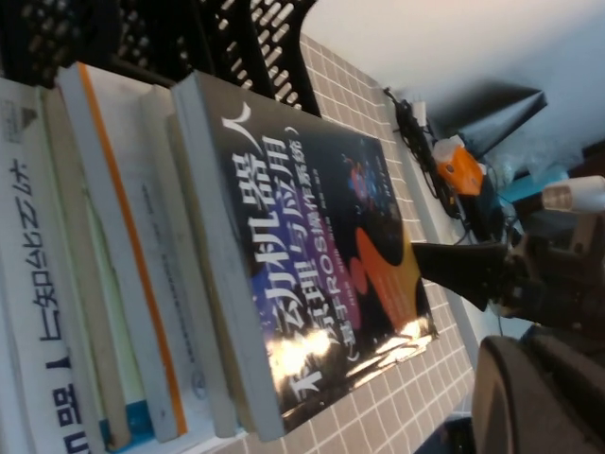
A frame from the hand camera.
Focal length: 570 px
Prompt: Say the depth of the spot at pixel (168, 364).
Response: 26.2 cm or so.

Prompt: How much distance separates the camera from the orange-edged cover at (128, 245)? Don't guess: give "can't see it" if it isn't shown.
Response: 26.4 cm, roughly.

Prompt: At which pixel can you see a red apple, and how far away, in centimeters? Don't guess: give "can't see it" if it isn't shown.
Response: can't see it

